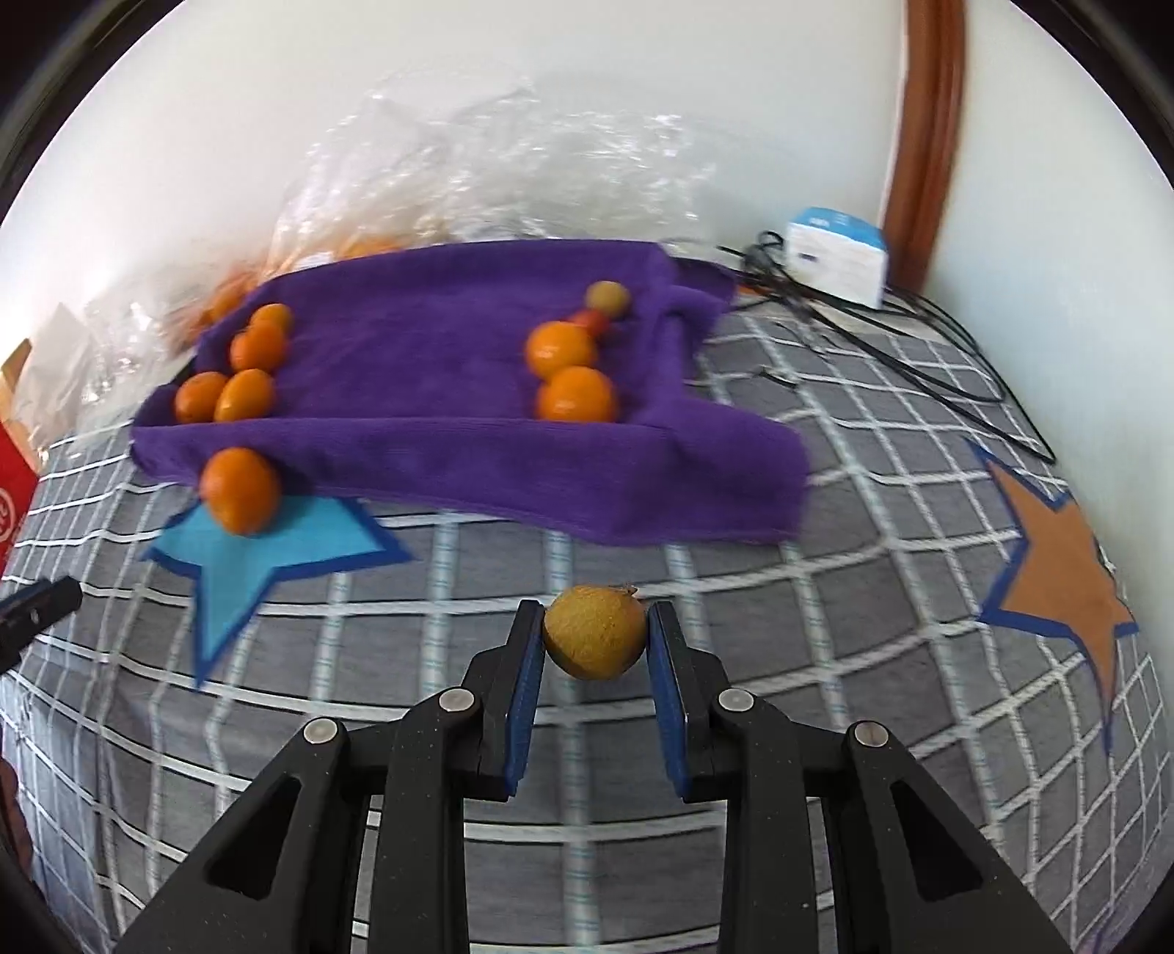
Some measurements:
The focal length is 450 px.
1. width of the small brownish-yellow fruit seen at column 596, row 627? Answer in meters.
Probably around 0.024 m.
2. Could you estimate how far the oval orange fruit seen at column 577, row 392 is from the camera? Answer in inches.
6.9 in, roughly.
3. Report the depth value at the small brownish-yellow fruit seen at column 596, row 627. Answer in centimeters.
10.1 cm.
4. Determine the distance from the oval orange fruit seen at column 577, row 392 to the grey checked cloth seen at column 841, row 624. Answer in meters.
0.132 m
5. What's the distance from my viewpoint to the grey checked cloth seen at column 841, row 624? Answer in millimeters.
About 136 mm.
